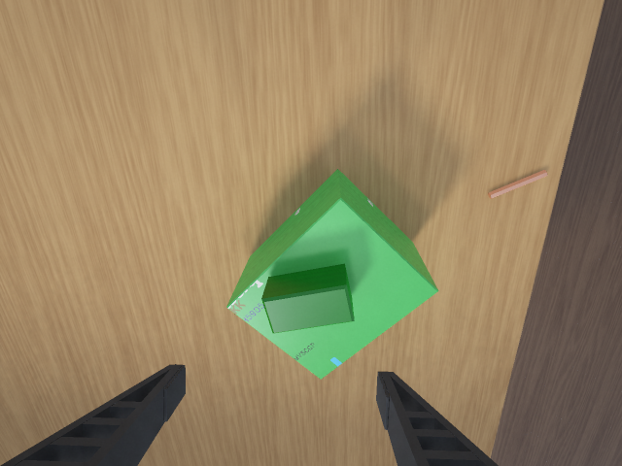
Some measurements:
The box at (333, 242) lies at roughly 21.0cm from the camera.
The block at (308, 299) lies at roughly 19.4cm from the camera.
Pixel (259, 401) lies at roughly 37.0cm from the camera.
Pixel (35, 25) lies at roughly 24.1cm from the camera.
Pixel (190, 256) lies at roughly 30.6cm from the camera.
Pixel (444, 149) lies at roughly 26.0cm from the camera.
